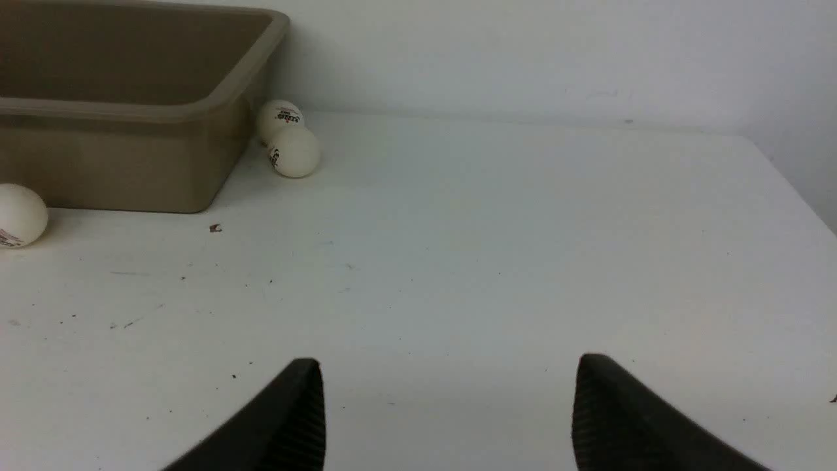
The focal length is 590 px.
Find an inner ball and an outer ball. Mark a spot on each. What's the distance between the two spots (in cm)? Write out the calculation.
Inner ball: pixel (280, 117), depth ≈ 49.0 cm
Outer ball: pixel (294, 152), depth ≈ 46.0 cm
Gap across the image ≈ 3.8 cm
Depth gap = 49.0 - 46.0 = 3.0 cm
Straight-line distance = √(gap across the image² + depth gap²) = √(3.8² + 3.0²) = 4.8 cm
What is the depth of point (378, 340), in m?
0.346
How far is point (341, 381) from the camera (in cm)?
32.1
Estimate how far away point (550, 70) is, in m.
0.563
